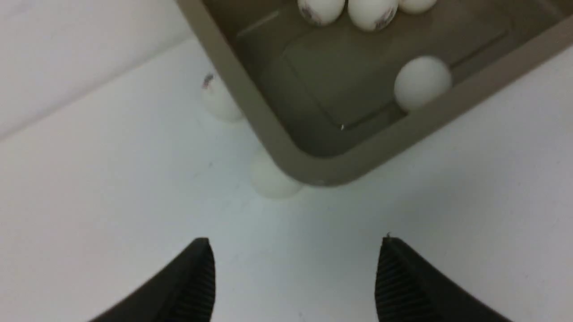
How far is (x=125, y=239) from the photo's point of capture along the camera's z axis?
31.3cm

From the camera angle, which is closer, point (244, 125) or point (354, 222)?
point (354, 222)

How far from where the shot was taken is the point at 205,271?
10.5 centimetres

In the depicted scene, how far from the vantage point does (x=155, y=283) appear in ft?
0.291

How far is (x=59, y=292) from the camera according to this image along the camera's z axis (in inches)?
11.76

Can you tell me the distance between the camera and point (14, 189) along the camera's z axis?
34.2 centimetres

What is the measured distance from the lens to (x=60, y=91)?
34.4 centimetres

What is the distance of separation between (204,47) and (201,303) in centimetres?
20.0

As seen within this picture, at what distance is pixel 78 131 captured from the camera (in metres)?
0.362

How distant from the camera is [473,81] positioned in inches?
9.13

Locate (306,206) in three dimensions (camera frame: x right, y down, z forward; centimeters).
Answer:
(1.4, 3.1, 31.0)

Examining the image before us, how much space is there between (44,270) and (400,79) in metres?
0.308

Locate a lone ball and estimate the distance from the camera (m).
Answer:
(421,83), 0.297 m

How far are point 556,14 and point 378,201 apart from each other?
0.238 metres

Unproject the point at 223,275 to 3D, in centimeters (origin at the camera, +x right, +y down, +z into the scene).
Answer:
(-4.7, 7.9, 29.2)

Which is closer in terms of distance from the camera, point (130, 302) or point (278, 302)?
point (130, 302)

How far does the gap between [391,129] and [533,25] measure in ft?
0.786

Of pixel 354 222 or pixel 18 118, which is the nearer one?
pixel 354 222
